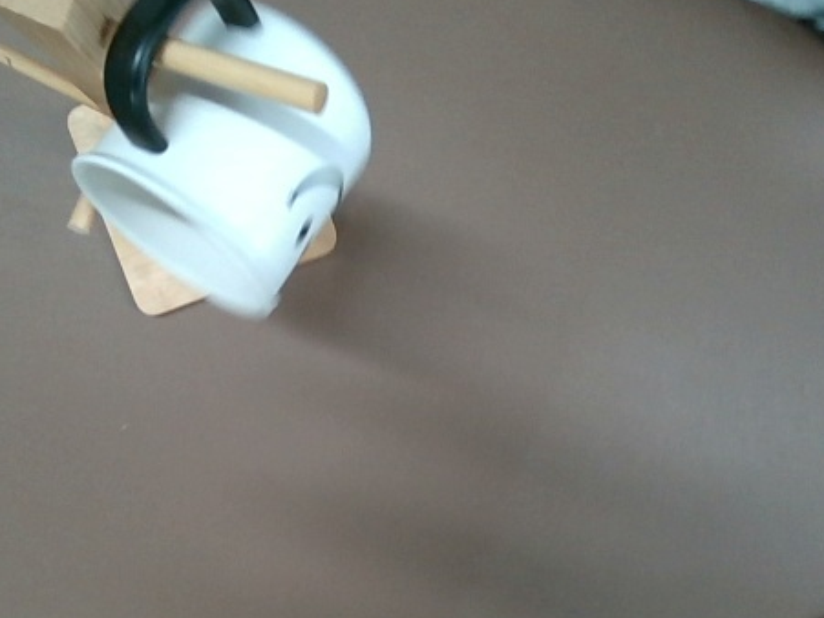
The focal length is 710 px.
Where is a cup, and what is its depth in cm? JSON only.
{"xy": [225, 207], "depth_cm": 24.7}
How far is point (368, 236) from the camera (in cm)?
54.3
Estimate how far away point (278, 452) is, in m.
0.564
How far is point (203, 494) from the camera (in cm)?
56.7
